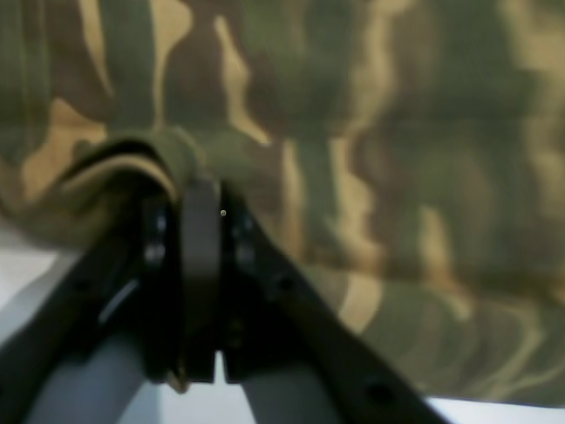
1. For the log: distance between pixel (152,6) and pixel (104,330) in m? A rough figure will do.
0.10 m
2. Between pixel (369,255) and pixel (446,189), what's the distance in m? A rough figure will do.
0.03 m
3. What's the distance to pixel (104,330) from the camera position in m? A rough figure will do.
0.07 m
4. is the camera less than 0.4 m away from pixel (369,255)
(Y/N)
Y
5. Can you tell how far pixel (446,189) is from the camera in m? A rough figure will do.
0.17 m
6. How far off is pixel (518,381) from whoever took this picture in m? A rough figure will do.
0.17 m
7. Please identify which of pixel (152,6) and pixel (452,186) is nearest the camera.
pixel (152,6)
